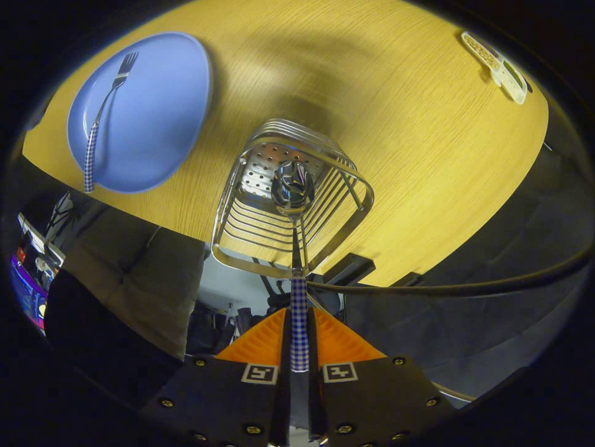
Estimate the distance from the camera to the wooden counter at pixel (427, 143). (Unit: cm) Round it. Answer in JSON.

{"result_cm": 17}

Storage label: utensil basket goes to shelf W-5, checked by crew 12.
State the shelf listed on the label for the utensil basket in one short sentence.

The utensil basket goes to shelf W-5.

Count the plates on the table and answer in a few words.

One plate

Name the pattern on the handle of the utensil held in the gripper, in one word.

Checkered

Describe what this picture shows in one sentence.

A gripper holds a utensil with a patterned handle over a metal wire basket on a wooden table, with a fork resting on a blue plate nearby.

Would the spot at pixel (427, 256) be more than 20 cm from the camera in this shot? Answer in JSON.

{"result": true}

